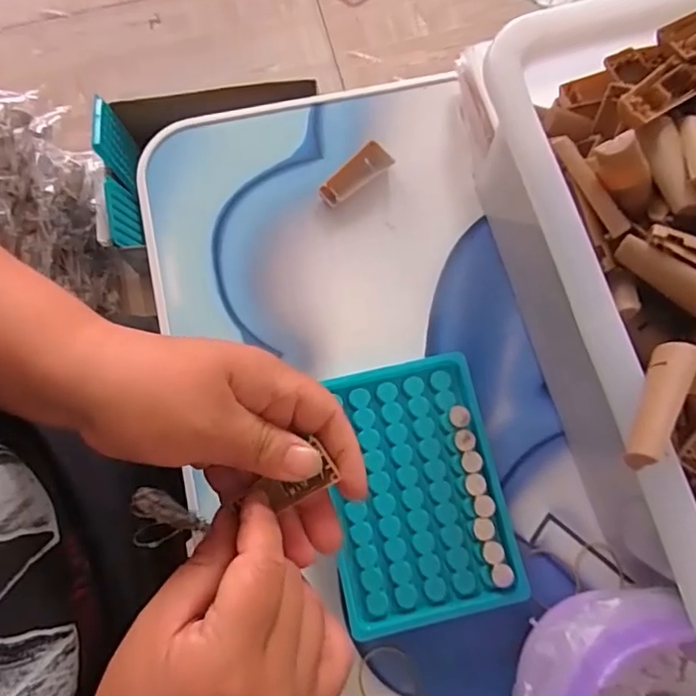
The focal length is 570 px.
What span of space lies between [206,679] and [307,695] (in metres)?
0.05

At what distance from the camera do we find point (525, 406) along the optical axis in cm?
34.5

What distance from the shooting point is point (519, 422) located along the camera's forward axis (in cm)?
34.4

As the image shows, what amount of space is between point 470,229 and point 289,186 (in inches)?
4.64

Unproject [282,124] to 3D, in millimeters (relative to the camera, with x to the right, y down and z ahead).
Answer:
(-43, -147, 357)

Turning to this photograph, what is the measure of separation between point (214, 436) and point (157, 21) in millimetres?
989

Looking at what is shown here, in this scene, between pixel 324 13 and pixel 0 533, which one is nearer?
pixel 0 533

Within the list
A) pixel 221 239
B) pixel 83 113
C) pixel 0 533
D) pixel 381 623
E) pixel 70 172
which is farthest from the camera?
pixel 83 113

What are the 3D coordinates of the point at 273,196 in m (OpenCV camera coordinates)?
(-0.048, -0.096, 0.348)

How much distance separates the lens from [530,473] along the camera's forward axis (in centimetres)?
34.1

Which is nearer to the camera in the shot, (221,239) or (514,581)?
(514,581)

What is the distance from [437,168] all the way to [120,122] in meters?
0.60

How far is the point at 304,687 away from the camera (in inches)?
9.08

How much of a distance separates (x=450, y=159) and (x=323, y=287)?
0.392 feet

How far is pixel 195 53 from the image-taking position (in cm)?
96.5

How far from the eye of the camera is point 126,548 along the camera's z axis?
0.31 meters

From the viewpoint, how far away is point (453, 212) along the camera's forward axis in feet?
1.18

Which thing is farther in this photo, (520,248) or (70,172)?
(70,172)

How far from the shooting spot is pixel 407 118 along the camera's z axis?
0.36m

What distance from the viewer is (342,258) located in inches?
13.73

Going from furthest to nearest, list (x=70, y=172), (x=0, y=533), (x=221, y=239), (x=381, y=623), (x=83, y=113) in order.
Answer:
1. (x=83, y=113)
2. (x=70, y=172)
3. (x=221, y=239)
4. (x=381, y=623)
5. (x=0, y=533)

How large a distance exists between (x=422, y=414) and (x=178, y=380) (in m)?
0.15

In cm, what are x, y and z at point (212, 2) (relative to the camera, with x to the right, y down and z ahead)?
(-24.2, -61.8, 94.8)
